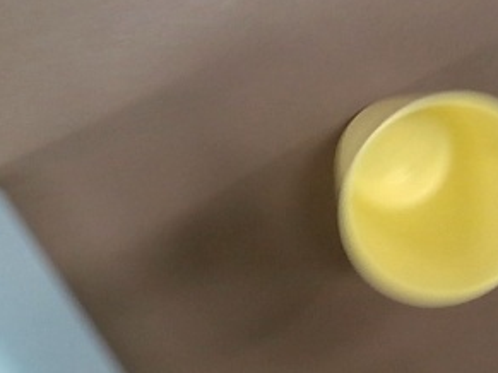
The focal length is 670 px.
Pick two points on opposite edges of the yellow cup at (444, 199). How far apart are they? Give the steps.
True span ≈ 7.9 cm
Edges: (438, 92), (451, 304)
Span in pixels = √((451 - 438)² + (304 - 92)²) = 212 px
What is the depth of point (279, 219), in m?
0.32
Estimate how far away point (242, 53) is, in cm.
29.8
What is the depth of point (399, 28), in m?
0.30
